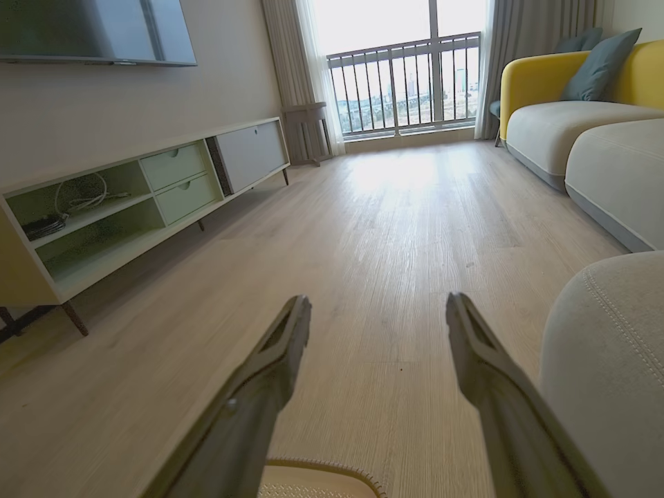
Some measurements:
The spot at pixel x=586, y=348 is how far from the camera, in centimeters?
36.0 centimeters.
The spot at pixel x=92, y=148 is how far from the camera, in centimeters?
160.0 centimeters.
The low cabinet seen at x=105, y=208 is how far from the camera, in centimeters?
135.6 centimeters.
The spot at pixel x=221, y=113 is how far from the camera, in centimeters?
249.2 centimeters.
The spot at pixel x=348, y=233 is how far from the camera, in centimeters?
159.1 centimeters.
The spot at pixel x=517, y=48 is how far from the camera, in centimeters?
279.2 centimeters.
